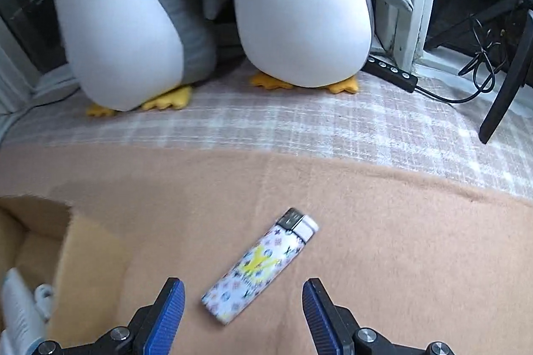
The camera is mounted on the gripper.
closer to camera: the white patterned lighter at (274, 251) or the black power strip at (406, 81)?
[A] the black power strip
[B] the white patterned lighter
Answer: B
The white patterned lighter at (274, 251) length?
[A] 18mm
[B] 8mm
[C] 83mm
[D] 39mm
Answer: C
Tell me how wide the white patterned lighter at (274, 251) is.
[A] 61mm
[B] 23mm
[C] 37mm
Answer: B
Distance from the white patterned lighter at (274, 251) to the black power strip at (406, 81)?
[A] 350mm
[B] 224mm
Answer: B
